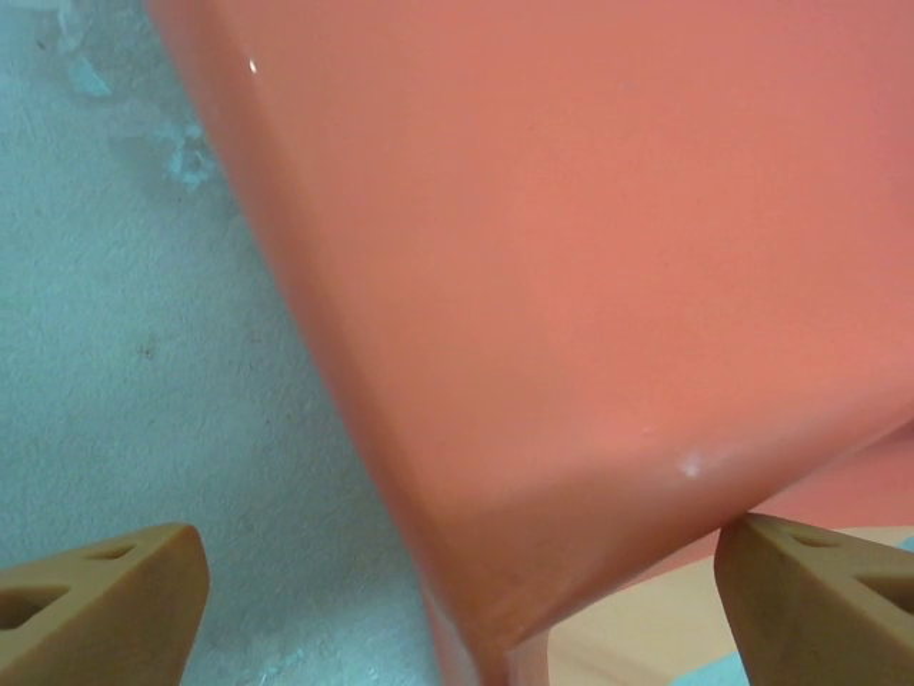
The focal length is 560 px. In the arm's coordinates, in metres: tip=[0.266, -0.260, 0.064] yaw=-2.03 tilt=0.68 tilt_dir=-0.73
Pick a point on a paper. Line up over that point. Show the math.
Paper: at (640, 625)
Going straight down, the gripper lands at: (456, 542)
Error right in the image ≈ 0.059 m
Error up in the image ≈ -0.029 m
Image right, in the arm's axes = (cos(yaw), sin(yaw)) = (cos(-2.03), sin(-2.03)) = (-0.443, -0.896)
Image up, in the arm's axes = (-sin(yaw), cos(yaw)) = (0.896, -0.443)
Move = error right × image right + error up × image up = 0.059 × (-0.443, -0.896) + (-0.029) × (0.896, -0.443) = (-0.052, -0.040) m
New position = tip + move = (0.266, -0.260) + (-0.052, -0.040) = (0.214, -0.300) m
Length of the move = √((-0.052)² + (-0.040)²) = 0.066 m
Already lined up (within 0.02 m)? 0.066 ≥ 0.02, so no
